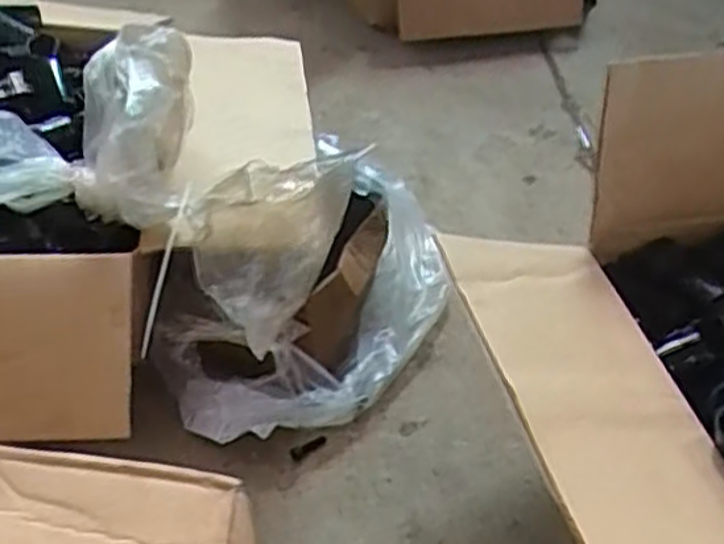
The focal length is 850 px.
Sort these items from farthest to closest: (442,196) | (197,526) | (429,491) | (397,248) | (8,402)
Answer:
(442,196) → (397,248) → (429,491) → (8,402) → (197,526)

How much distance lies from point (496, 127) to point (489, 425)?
402 millimetres

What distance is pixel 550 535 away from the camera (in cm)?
63.2

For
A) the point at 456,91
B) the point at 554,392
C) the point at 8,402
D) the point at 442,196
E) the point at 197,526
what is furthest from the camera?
the point at 456,91

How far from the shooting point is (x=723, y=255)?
692mm

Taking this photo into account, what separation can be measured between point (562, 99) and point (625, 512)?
2.122ft

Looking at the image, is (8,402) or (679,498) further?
(8,402)

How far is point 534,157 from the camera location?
0.947 metres

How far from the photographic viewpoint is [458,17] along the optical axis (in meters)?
1.030

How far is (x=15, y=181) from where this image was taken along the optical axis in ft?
2.064

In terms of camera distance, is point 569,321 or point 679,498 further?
point 569,321

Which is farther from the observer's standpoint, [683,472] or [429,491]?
[429,491]

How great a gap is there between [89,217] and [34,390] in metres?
0.134

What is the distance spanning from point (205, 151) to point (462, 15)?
0.497 meters

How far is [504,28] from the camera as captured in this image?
1083 millimetres

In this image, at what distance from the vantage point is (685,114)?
625 mm

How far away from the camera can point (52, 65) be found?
0.748 meters

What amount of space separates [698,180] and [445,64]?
18.23 inches

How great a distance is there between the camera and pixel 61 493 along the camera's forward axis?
19.48 inches

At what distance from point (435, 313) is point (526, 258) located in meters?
0.151

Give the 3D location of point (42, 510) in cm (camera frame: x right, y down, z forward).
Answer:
(-18.4, 13.8, 48.6)

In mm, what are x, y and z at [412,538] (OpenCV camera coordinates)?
(37, 195, 625)

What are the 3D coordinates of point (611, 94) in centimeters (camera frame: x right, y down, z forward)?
(17.5, -12.4, 60.1)
